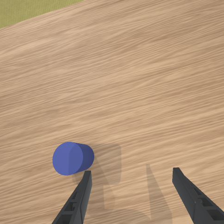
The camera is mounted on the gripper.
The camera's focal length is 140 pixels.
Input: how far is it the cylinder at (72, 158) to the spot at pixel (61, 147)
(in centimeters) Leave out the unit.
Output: 2.7
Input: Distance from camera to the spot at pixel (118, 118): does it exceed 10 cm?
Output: yes
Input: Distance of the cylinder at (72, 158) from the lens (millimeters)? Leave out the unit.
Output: 230
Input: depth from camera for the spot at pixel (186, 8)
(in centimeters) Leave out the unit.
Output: 34.8
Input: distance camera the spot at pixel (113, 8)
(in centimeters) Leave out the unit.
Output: 38.8
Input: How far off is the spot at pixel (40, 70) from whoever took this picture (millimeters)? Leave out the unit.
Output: 370
